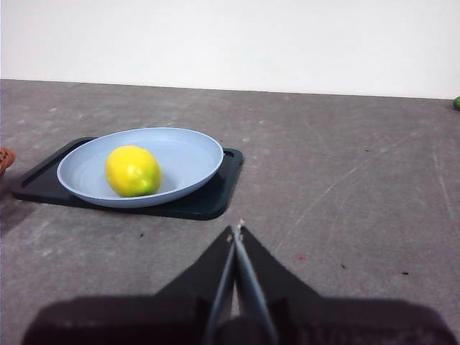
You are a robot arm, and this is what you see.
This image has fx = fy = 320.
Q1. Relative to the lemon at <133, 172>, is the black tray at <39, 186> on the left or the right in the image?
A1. left

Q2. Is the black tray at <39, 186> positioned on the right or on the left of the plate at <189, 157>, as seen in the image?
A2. left

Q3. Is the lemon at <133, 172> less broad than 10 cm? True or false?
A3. true

